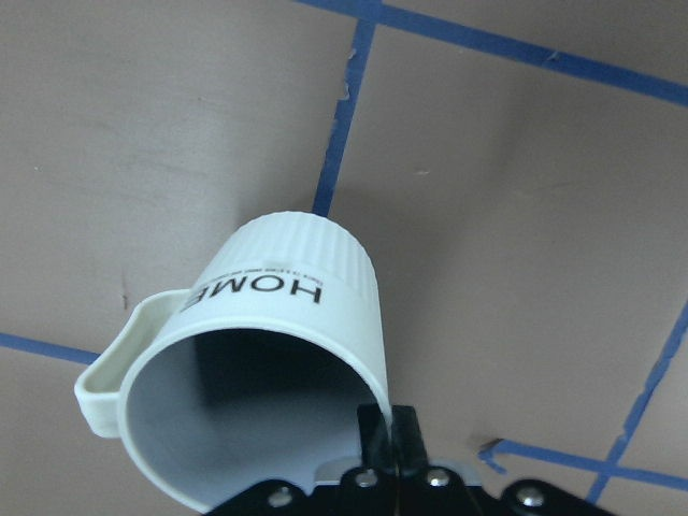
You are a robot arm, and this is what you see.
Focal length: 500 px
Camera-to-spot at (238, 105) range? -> 0.273 m
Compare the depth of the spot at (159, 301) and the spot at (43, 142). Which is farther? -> the spot at (43, 142)
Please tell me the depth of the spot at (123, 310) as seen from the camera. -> 0.309 m
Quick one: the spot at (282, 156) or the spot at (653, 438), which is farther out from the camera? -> the spot at (653, 438)
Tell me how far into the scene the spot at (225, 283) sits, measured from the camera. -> 0.164 m
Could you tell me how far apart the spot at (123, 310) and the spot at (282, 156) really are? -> 0.139 m
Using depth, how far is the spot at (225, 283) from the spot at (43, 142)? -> 0.188 m
